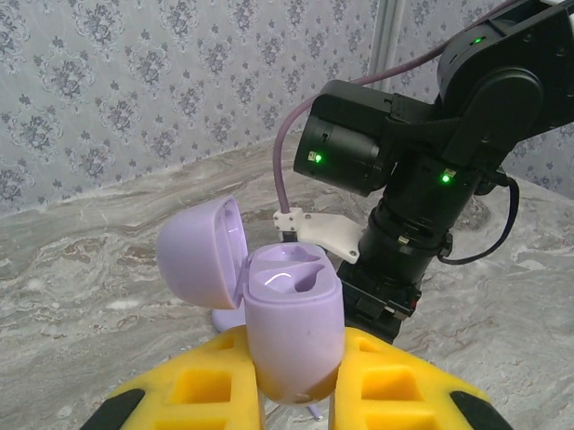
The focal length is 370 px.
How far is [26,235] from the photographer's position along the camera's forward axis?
483 mm

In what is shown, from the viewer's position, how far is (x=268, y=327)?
0.066 m

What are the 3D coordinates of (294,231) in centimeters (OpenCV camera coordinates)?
(0.7, 1.4, 31.0)

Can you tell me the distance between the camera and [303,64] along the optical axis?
74.9cm

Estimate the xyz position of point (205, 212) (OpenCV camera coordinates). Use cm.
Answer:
(-1.7, -0.1, 7.7)

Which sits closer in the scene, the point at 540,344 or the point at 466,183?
the point at 466,183

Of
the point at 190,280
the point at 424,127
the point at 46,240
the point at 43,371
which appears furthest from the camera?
the point at 46,240

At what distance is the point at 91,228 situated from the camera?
49.8cm

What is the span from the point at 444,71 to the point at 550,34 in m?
0.053

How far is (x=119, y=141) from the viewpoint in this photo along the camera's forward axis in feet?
1.927

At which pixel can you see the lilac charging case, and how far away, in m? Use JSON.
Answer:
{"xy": [293, 336], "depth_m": 0.066}

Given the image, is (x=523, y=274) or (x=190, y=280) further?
(x=523, y=274)

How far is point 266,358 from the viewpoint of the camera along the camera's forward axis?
0.221 ft

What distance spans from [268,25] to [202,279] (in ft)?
2.251

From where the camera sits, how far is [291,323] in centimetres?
6.5

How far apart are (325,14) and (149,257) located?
0.585 meters

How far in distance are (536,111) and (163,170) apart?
0.561 meters

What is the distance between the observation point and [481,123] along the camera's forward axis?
0.644ft
